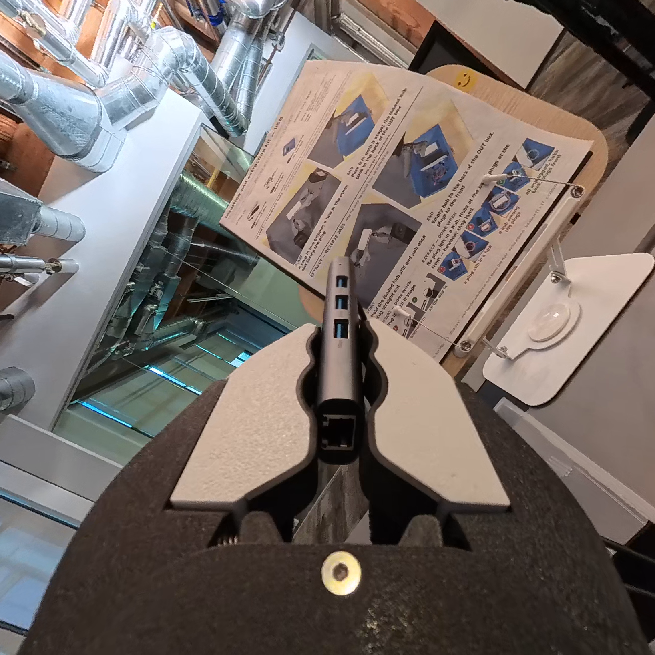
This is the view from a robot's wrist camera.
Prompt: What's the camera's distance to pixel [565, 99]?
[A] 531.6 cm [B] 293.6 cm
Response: B

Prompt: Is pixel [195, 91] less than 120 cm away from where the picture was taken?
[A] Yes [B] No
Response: B

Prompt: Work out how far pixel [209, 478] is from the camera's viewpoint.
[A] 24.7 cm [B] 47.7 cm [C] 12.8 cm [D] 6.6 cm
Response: D

